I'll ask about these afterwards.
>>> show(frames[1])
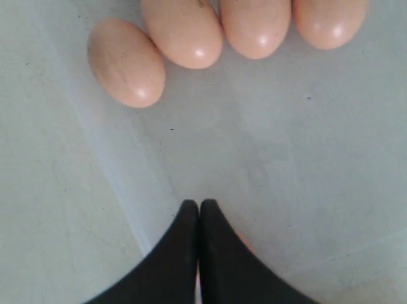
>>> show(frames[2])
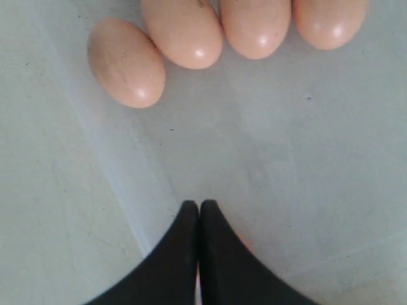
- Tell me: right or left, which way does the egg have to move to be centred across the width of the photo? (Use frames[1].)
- Right.
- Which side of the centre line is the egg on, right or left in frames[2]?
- Left.
